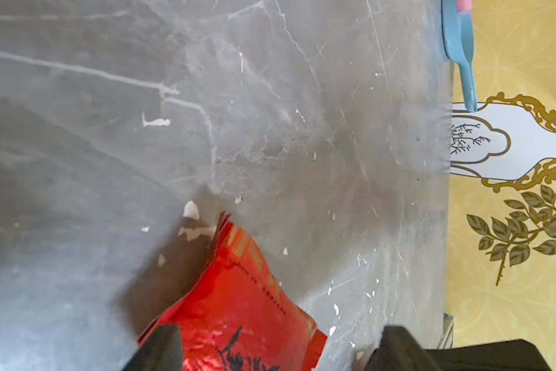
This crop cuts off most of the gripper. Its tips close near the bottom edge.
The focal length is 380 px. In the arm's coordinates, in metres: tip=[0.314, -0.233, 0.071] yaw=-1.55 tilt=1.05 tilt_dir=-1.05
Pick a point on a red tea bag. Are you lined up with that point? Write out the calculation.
Red tea bag: pixel (254, 344)
Where the gripper would land if it went straight down: (112, 283)
Offset right in the image ≈ 0.043 m
Offset up in the image ≈ -0.032 m
Image right, in the arm's axes = (cos(yaw), sin(yaw)) = (cos(-1.55), sin(-1.55)) = (0.021, -1.000)
Image up, in the arm's axes = (-sin(yaw), cos(yaw)) = (1.000, 0.021)
Move = offset right * image right + offset up * image up = 0.043 * (0.021, -1.000) + (-0.032) * (1.000, 0.021) = (-0.031, -0.044) m
New position = tip + move = (0.314, -0.233) + (-0.031, -0.044) = (0.283, -0.277) m
Length of the move = sqrt((-0.031)^2 + (-0.044)^2) = 0.054 m
Lined up (within 0.02 m)? 0.054 >= 0.02, so no
